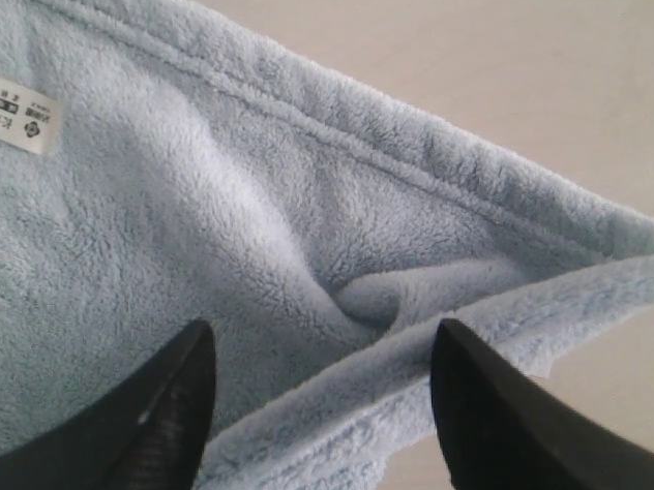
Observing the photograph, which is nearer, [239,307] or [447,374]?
[447,374]

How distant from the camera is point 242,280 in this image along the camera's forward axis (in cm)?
15.7

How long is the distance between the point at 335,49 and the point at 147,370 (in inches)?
4.67

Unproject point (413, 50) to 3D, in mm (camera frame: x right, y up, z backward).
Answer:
(28, 64, -165)

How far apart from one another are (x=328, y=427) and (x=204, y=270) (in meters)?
0.061

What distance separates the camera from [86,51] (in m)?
0.162

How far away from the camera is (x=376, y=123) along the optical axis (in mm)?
155

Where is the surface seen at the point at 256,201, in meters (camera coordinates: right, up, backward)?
(-0.022, 0.014, -0.160)

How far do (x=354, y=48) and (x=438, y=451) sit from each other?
134 mm

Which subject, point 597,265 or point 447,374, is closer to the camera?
point 447,374

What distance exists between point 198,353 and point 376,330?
0.226 ft

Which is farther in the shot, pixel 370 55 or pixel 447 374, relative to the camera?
pixel 370 55

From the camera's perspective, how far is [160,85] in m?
0.160

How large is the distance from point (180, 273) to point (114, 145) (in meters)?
0.046

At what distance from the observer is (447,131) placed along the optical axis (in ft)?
0.503

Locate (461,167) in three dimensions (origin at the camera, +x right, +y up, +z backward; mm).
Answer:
(41, 23, -154)

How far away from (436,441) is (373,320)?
4.7 cm

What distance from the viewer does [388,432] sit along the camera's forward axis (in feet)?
0.461

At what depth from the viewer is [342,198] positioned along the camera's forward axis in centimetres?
16.0

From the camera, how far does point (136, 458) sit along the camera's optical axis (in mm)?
73

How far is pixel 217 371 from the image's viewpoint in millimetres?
165
